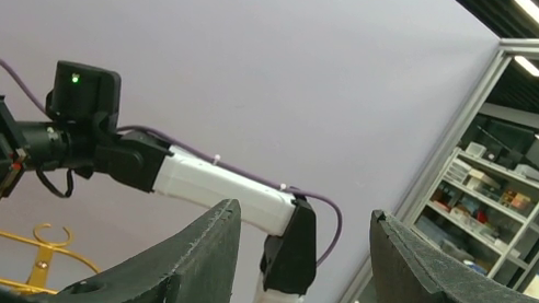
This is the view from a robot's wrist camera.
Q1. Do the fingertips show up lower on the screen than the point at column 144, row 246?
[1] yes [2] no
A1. 2

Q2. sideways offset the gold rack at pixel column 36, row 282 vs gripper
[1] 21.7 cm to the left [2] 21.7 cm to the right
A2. 1

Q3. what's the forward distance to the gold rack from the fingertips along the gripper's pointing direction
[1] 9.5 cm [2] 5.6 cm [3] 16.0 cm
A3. 2

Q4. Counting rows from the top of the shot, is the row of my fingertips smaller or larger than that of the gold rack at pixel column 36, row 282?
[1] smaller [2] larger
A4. 1

